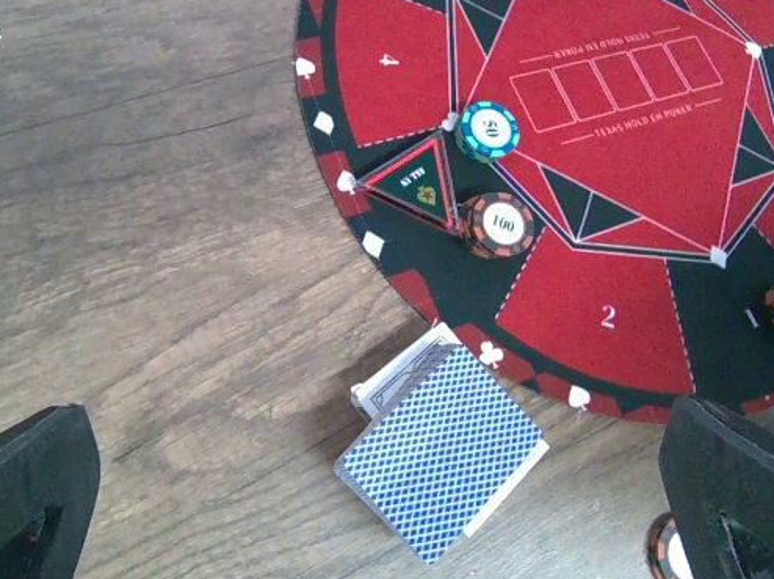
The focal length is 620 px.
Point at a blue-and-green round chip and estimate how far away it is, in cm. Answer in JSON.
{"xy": [486, 133], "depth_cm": 39.7}
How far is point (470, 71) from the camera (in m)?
0.430
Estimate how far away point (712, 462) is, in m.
0.080
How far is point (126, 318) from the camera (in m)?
0.321
